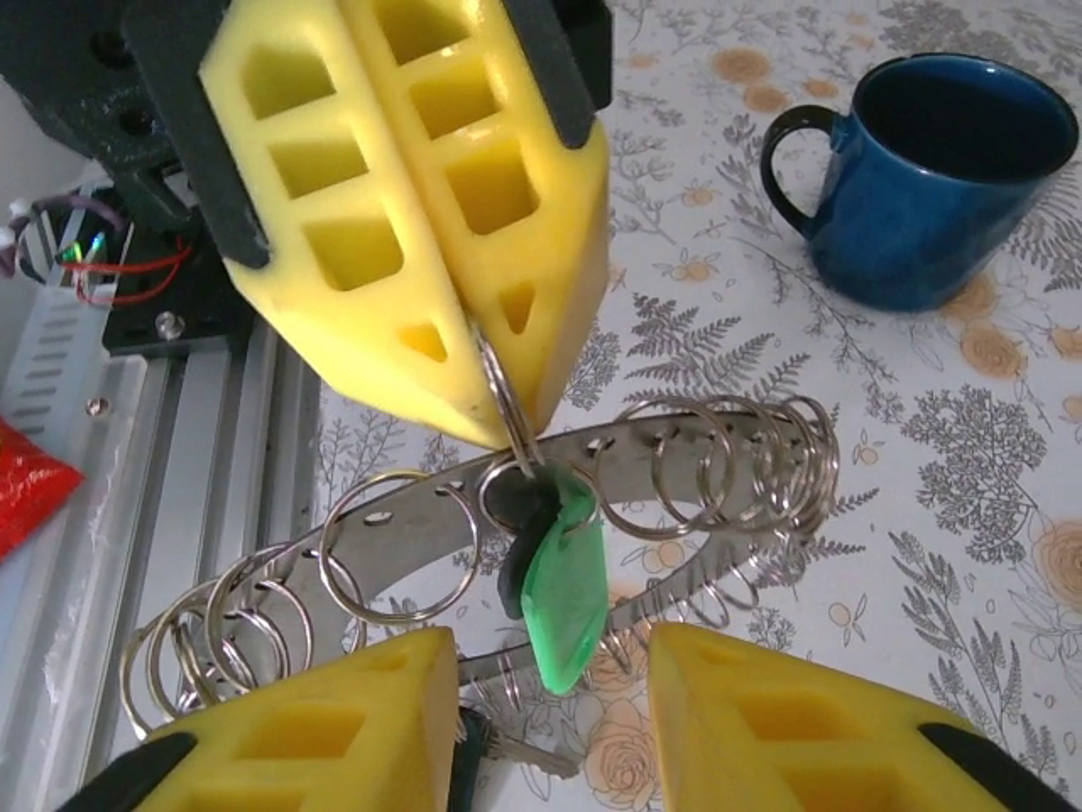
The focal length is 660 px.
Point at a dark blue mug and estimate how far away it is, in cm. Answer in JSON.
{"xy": [949, 148], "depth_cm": 31.8}
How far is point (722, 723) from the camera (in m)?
0.064
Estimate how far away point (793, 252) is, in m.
0.350
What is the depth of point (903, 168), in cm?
26.1
